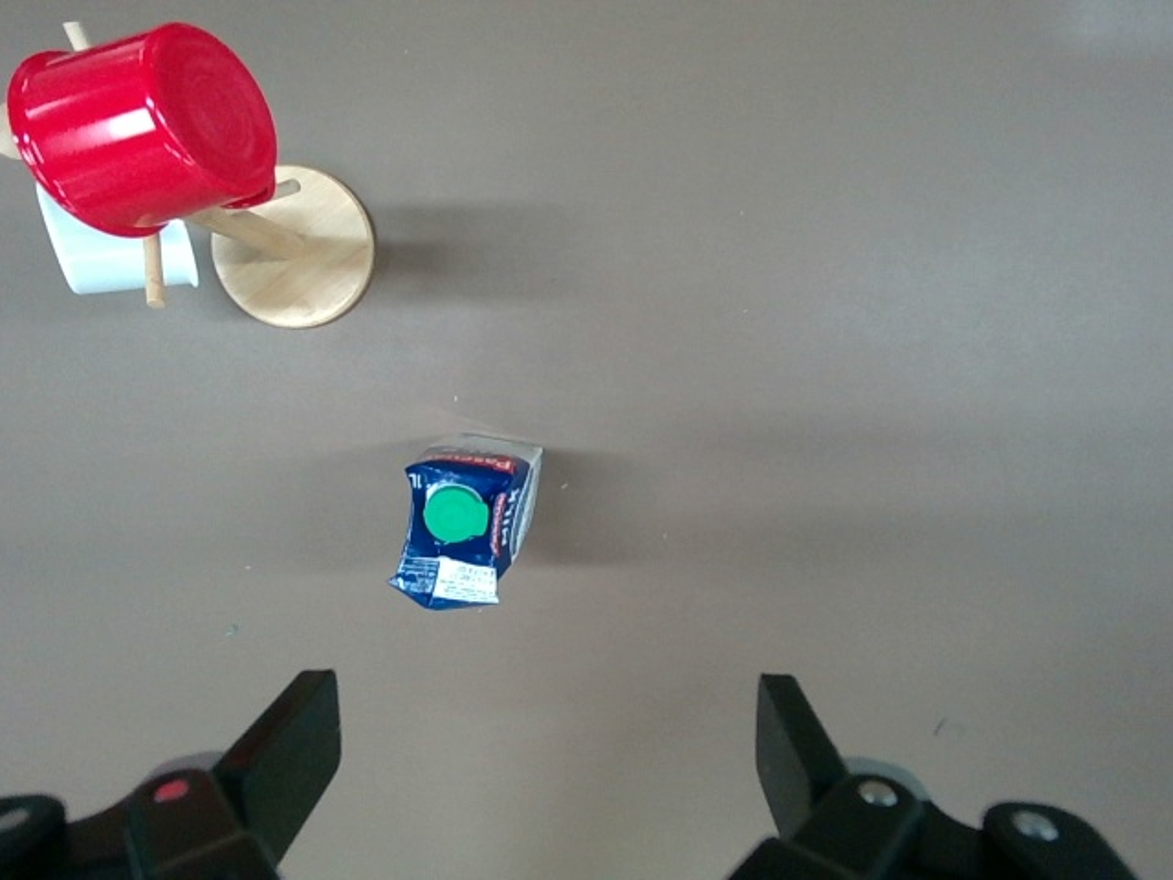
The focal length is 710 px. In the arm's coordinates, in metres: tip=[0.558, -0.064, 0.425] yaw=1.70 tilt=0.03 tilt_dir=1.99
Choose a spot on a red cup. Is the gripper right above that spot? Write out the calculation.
Red cup: pixel (143, 129)
Going straight down, the gripper lands at: (565, 482)
Offset right in the image ≈ -0.151 m
Offset up in the image ≈ 0.176 m
Image right, in the arm's axes = (cos(yaw), sin(yaw)) = (cos(1.70), sin(1.70)) = (-0.129, 0.992)
Image up, in the arm's axes = (-sin(yaw), cos(yaw)) = (-0.992, -0.129)
Move = offset right × image right + offset up × image up = -0.151 × (-0.129, 0.992) + 0.176 × (-0.992, -0.129) = (-0.155, -0.172) m
New position = tip + move = (0.558, -0.064) + (-0.155, -0.172) = (0.403, -0.236) m
Length of the move = √((-0.155)² + (-0.172)²) = 0.232 m
Lined up (within 0.02 m)? 0.232 ≥ 0.02, so no
